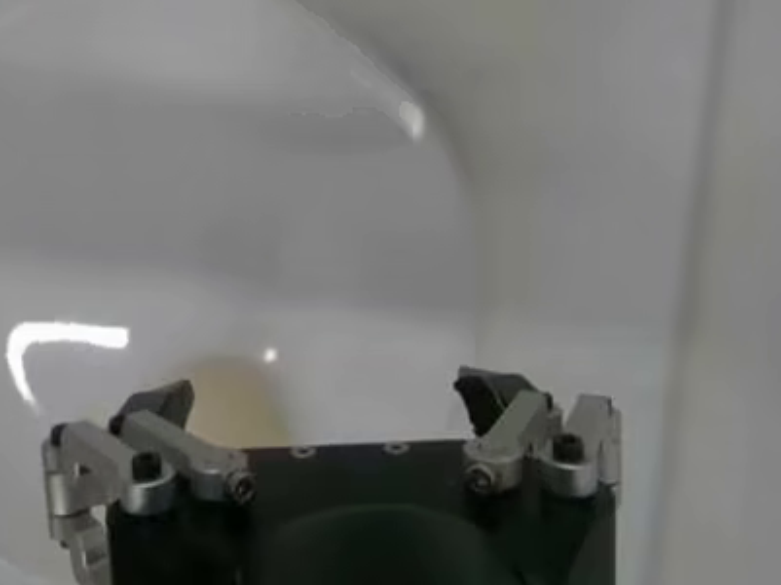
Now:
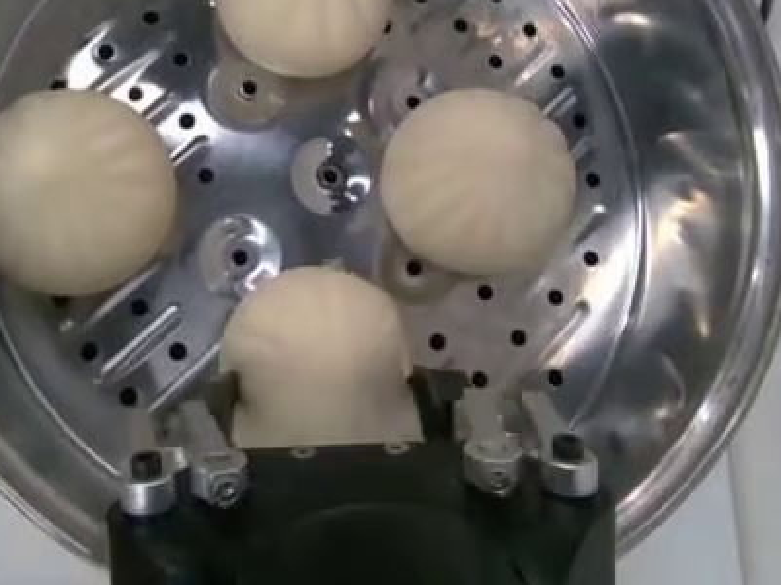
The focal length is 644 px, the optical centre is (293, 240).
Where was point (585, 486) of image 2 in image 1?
on the gripper
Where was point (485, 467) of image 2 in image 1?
moved
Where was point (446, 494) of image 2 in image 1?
on the gripper
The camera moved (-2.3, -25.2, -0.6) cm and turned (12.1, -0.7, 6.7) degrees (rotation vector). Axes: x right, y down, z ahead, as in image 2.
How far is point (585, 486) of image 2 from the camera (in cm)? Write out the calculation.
Match in image 1: it moves with the camera, so can't triangulate
Estimated depth ≈ 14.4 cm
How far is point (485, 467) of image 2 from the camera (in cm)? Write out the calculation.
Match in image 1: it moved, so can't triangulate
Estimated depth ≈ 14.7 cm
